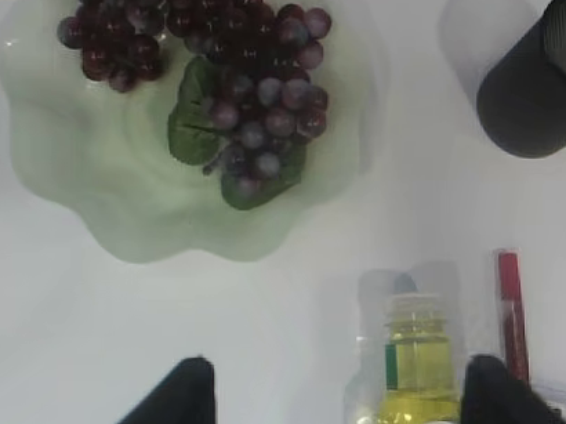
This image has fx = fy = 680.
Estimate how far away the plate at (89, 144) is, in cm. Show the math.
Actual span ≈ 21.6 cm
Edge pixels: (8, 96), (366, 91)
Apparent span = sqrt((366 - 8)^2 + (96 - 91)^2) = 358 px
Distance = focal length * actual span / apparent span = 680 * 21.6 / 358 = 41.0 cm
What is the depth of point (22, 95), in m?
0.40
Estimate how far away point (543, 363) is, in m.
0.48
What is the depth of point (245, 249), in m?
0.41
